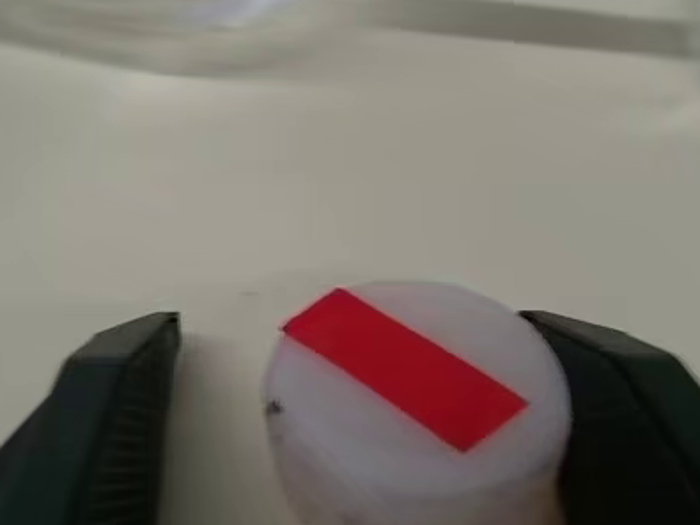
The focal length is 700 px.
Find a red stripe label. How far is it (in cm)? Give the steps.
Pixel: (422, 378)
Opposite edges: (313, 305), (497, 428)
Size in the image = √((497 − 313)² + (428 − 305)²) = 221 px
True size ≈ 2.8 cm
Distance = focal length × true size / size in the image = 700 × 2.8 / 221 = 8.9 cm
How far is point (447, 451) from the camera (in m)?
0.076
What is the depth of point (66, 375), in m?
0.076
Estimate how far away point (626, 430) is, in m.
0.071
